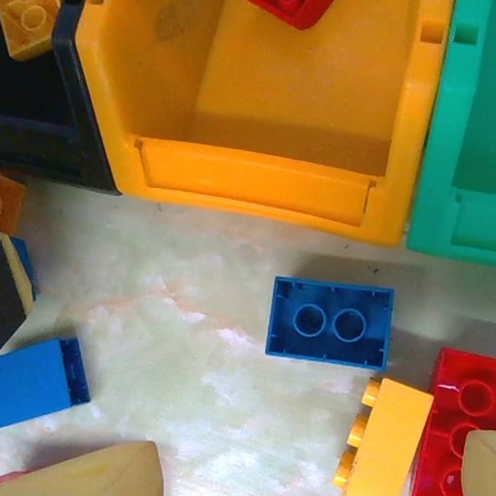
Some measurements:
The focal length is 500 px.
Question: If the gripper were directly over the yellow brick at pixel (384, 450) but should be over the red brick at pixel (476, 398), which way should it shift to correct the error, right or left?
Answer: Right

Question: Taking min over x of the image's centre point and the yellow brick at pixel (384, 450), which would be picked, the object or the centre?
Answer: The centre

